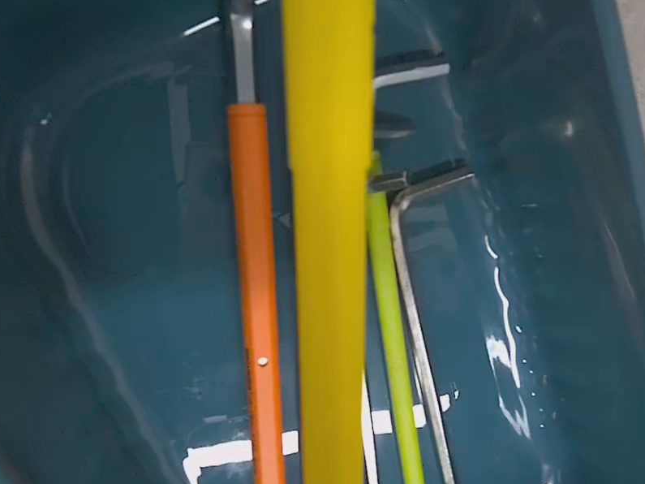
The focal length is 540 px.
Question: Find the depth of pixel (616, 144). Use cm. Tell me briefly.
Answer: The camera sees pixel (616, 144) at a depth of 14.2 cm.

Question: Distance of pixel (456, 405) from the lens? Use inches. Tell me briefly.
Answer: From where the picture was taken, pixel (456, 405) is about 7.9 in away.

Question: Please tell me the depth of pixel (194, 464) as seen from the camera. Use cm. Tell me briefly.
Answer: Pixel (194, 464) lies at roughly 18.7 cm from the camera.

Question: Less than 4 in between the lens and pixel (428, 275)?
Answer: no

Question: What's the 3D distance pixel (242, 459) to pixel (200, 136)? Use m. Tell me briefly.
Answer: From pixel (242, 459) to pixel (200, 136) it is 0.104 m.

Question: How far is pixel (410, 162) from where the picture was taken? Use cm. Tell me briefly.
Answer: The distance between the lens and pixel (410, 162) is 18.5 cm.

